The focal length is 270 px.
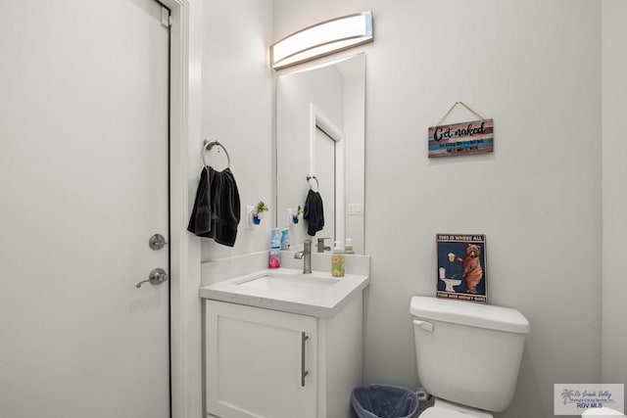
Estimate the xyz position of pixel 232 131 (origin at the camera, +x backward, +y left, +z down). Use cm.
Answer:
(-144, 42, -40)

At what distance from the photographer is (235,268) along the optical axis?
55.9 inches

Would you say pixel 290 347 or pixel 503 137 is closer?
pixel 290 347

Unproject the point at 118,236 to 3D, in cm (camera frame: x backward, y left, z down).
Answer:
(-103, 73, 10)

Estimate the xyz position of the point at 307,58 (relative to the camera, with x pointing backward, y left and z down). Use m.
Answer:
(-1.63, 0.04, -0.89)

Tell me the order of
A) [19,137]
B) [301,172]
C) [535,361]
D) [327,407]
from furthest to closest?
[301,172] → [535,361] → [327,407] → [19,137]

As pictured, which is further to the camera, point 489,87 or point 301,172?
point 301,172

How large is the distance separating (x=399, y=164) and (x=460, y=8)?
2.58ft

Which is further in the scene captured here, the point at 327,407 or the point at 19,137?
the point at 327,407

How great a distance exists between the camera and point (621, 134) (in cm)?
101

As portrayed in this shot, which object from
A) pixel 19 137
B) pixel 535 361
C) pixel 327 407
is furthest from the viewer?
pixel 535 361

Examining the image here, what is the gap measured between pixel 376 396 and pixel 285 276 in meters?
0.75

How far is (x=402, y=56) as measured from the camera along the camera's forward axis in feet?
4.66

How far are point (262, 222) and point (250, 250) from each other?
0.18m

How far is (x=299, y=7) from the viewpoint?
1689 millimetres

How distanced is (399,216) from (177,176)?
1.07 metres

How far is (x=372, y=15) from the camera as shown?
4.88 feet

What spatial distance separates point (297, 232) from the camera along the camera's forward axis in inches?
67.8

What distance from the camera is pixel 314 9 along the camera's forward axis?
64.4 inches

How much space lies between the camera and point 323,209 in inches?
63.9

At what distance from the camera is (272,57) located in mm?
1723

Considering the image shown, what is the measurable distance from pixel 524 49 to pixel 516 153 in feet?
1.50

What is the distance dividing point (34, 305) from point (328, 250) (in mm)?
1207
